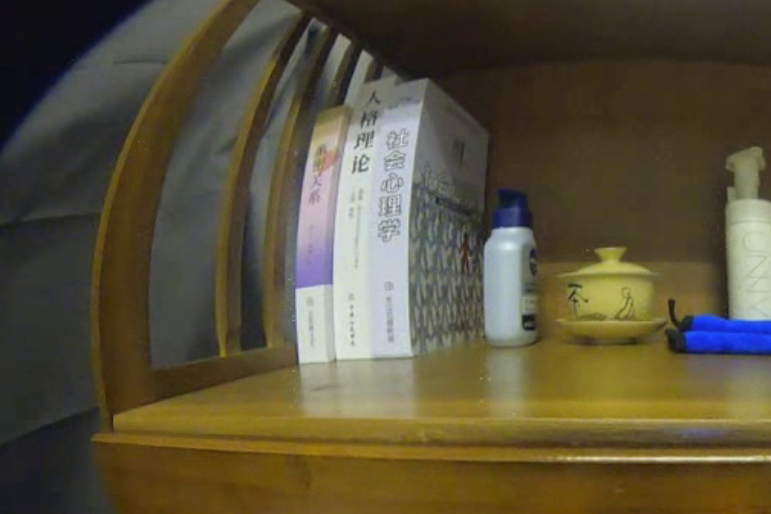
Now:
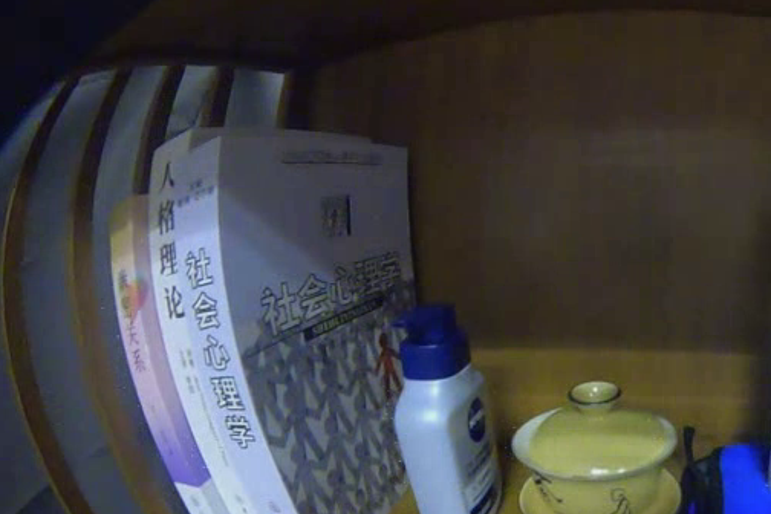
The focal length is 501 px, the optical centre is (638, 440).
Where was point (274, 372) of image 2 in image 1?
[421, 204]
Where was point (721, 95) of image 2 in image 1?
[685, 111]
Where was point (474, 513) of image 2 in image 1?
[524, 320]
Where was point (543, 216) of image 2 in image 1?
[575, 178]
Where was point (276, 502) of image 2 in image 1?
[392, 282]
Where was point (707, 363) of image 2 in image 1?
[683, 269]
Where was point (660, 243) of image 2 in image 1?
[649, 195]
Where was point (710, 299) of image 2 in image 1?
[682, 228]
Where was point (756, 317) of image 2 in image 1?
[713, 240]
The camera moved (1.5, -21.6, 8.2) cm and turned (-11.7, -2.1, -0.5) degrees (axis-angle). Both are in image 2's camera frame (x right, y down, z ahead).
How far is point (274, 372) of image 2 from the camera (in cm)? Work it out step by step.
Same point in image 1: (421, 204)
Lens distortion: too large to triangulate
Depth by eye ≈ 17.4 cm
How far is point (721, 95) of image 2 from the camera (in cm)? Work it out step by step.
Same point in image 1: (685, 111)
Lens distortion: too large to triangulate
Depth by eye ≈ 22.9 cm
